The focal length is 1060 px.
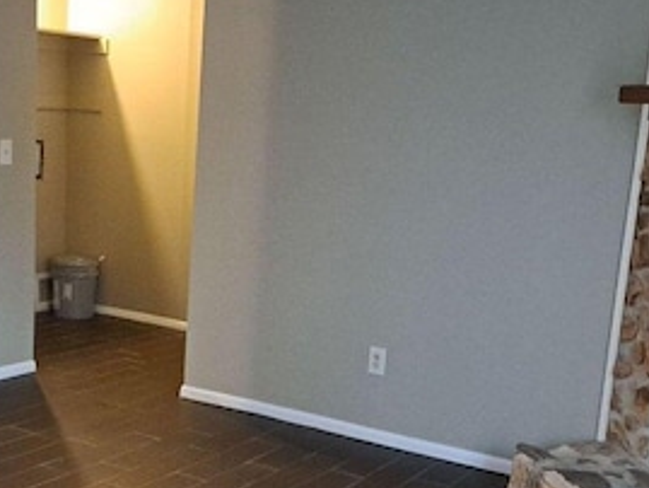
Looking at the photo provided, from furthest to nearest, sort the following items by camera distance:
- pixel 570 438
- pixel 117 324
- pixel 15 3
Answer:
pixel 117 324, pixel 15 3, pixel 570 438

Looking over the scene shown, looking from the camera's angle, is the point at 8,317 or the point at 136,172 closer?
the point at 8,317

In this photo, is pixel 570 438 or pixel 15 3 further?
pixel 15 3

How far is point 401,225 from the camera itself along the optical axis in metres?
4.65

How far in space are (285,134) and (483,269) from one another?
110 centimetres

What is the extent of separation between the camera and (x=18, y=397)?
5.03m

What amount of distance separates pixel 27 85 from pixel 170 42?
1663 millimetres

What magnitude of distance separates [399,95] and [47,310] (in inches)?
136

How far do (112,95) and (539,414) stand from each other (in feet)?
12.6

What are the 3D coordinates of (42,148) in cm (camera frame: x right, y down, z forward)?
(-189, -64, 704)

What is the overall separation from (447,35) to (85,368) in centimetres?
262

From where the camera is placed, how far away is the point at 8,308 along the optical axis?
17.4 ft

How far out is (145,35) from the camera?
6860 mm

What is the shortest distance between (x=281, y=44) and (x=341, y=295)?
1.15m

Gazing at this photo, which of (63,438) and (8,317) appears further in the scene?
(8,317)

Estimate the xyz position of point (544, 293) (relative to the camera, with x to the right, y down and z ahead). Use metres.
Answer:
(0.86, 0.20, 4.37)

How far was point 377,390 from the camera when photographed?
476 centimetres

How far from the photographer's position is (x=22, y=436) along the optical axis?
174 inches

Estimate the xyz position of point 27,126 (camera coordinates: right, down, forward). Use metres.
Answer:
(-1.49, -0.59, 5.30)

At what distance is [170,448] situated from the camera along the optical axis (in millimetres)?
4450

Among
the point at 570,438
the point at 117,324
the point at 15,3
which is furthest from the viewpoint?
the point at 117,324

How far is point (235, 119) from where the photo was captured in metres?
5.01

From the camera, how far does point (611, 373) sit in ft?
13.9
